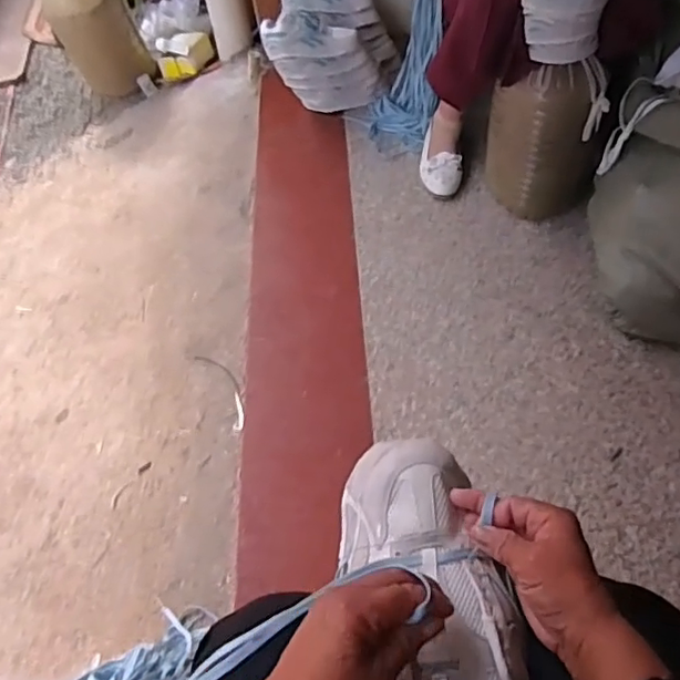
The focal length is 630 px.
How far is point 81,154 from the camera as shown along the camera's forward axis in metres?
1.701

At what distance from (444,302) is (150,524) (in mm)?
627

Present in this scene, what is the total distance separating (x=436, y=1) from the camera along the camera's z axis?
1.230 m

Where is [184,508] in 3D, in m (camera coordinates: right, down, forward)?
(-0.240, 0.266, 1.026)

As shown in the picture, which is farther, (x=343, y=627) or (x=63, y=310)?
(x=63, y=310)

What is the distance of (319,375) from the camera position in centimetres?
110.9

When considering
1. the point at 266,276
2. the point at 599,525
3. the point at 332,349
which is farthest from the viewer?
the point at 266,276

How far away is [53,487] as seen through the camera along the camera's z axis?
1.117 meters

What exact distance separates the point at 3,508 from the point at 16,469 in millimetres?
72

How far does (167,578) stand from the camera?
966 mm

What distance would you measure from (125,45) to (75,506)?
4.034 feet

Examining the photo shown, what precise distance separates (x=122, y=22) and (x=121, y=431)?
1.138m

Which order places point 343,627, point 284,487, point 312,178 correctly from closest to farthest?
point 343,627, point 284,487, point 312,178

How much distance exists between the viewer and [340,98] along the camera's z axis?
4.926 feet

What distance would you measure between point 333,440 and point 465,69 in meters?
0.674

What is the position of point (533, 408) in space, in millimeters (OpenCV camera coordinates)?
(327, 115, 1024)

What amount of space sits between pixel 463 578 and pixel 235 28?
65.33 inches

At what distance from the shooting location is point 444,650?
423mm

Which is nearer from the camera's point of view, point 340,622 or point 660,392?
point 340,622

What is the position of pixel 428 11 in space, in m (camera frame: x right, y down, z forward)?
(0.183, -0.673, 1.270)

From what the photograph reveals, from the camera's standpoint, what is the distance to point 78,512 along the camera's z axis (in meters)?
1.079

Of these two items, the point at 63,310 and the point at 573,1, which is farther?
the point at 63,310

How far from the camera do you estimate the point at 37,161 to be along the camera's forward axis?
1719 millimetres
